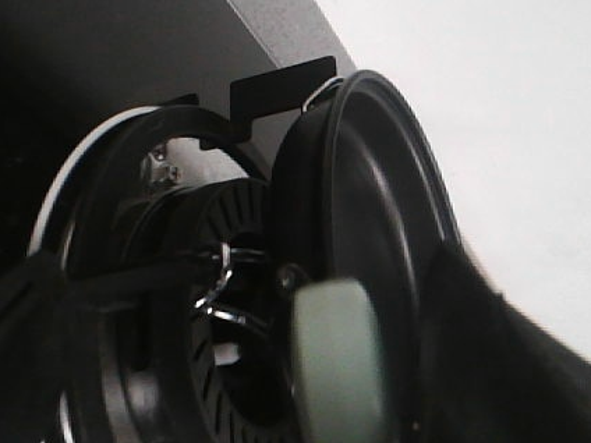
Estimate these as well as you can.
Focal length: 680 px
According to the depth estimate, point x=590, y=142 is 588 millimeters from the camera.
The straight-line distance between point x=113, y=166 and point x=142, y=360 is 63 millimeters.
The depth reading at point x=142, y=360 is 210 millimeters.
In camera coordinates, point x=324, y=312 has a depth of 130 millimeters.
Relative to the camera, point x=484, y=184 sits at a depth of 661 millimeters.
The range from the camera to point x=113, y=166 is 223 millimeters.
